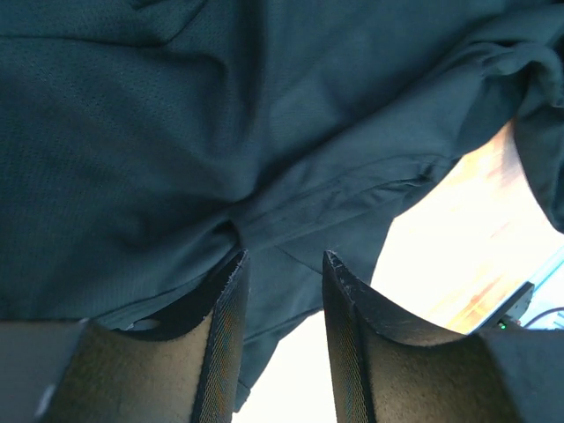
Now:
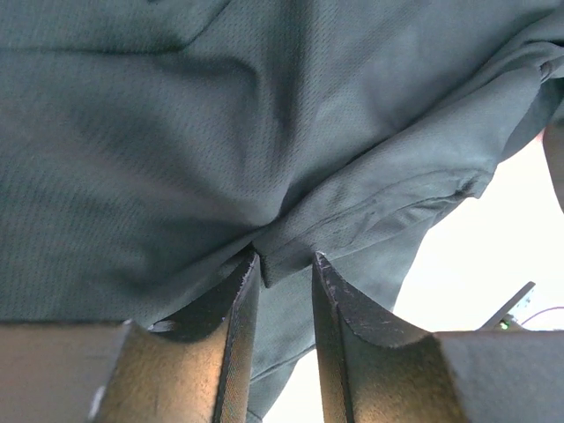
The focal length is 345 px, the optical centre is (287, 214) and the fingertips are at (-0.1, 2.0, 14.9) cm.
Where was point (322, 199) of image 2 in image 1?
[291, 179]
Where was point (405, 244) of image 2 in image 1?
[375, 223]
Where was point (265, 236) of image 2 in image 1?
[240, 209]
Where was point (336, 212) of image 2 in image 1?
[304, 191]
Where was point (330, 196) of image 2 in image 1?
[299, 176]
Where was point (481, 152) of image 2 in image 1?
[437, 137]
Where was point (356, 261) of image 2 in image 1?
[327, 236]
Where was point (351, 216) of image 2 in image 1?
[318, 194]
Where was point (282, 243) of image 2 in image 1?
[255, 216]
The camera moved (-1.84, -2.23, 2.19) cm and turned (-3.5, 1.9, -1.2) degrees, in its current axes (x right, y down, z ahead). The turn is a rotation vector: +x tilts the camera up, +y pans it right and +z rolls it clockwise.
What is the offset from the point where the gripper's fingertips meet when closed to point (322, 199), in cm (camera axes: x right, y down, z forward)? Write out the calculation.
In image 1: (291, 179)
Lens distortion: small
Without the rotation = (291, 179) rotated by (3.5, -1.9, 1.2) degrees = (281, 158)
Parallax in x = 281 - 322 = -41 px
Pixels from centre = 281 - 287 = -6 px
Depth = (focal length * move right - pixels from centre * move ahead) / parallax = (345 * (-1.84) - (-6) * 2.19) / (-41) = (-634.8 - (-13.14)) / (-41) = -621.66 / (-41) = 15.2 cm
Right of the camera = (x - centre x) * depth / focal length = (322 - 287) * 15.2 / 345 = 1.5 cm
Down from the camera = (y - centre y) * depth / focal length = (199 - 214) * 15.2 / 345 = -0.7 cm
From the fingertips = (right, down, depth) - fingertips = (1.5, -0.7, 15.2) - (-0.1, 2.0, 14.9) = (1.6, -2.7, 0.3) cm
Is that point where the fingertips would close? no
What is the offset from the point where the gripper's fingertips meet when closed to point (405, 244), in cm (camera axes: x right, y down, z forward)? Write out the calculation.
In image 1: (375, 223)
Lens distortion: small
Without the rotation = (375, 223) rotated by (3.5, -1.9, 1.2) degrees = (363, 204)
Parallax in x = 363 - 405 = -42 px
Pixels from centre = 363 - 287 = 76 px
Depth = (focal length * move right - pixels from centre * move ahead) / parallax = (345 * (-1.84) - 76 * 2.19) / (-42) = (-634.8 - 166.44) / (-42) = -801.24 / (-42) = 19.1 cm
Right of the camera = (x - centre x) * depth / focal length = (405 - 287) * 19.1 / 345 = 6.5 cm
Down from the camera = (y - centre y) * depth / focal length = (244 - 214) * 19.1 / 345 = 1.7 cm
From the fingertips = (right, down, depth) - fingertips = (6.5, 1.7, 19.1) - (-0.1, 2.0, 14.9) = (6.6, -0.3, 4.2) cm
Is that point where the fingertips would close? no
